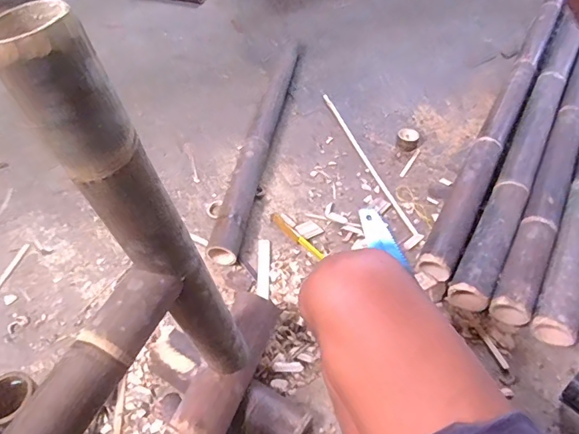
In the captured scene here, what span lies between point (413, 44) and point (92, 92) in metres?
1.407

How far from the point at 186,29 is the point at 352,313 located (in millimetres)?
1449

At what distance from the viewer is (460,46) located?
1.433 metres

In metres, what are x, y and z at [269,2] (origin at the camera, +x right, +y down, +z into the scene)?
(-0.081, -0.844, 1.717)

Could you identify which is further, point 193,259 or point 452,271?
point 452,271

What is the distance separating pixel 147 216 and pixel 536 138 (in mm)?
1004

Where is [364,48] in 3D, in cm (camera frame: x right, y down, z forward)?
(24.8, -56.1, 147.8)

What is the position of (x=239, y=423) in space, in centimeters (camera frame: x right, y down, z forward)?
(-7.9, 32.2, 68.0)

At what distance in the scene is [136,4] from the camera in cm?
165.7

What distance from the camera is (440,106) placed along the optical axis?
1289 millimetres

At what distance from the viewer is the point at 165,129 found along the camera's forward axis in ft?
3.869

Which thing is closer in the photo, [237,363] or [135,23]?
[237,363]

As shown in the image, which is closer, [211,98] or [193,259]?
[193,259]

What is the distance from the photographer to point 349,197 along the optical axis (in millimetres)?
1049

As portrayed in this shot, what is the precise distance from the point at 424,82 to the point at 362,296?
3.669 ft

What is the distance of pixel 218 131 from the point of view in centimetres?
119.8

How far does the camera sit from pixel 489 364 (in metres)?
0.777

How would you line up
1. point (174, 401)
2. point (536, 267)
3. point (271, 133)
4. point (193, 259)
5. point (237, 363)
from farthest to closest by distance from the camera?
point (271, 133) > point (536, 267) > point (174, 401) > point (237, 363) > point (193, 259)

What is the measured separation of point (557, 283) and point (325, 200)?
1.573 feet

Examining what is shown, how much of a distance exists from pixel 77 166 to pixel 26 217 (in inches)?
32.93

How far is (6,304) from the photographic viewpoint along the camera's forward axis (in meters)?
0.843

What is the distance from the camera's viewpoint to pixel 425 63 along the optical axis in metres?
1.409

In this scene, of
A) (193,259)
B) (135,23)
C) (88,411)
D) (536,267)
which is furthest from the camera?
(135,23)
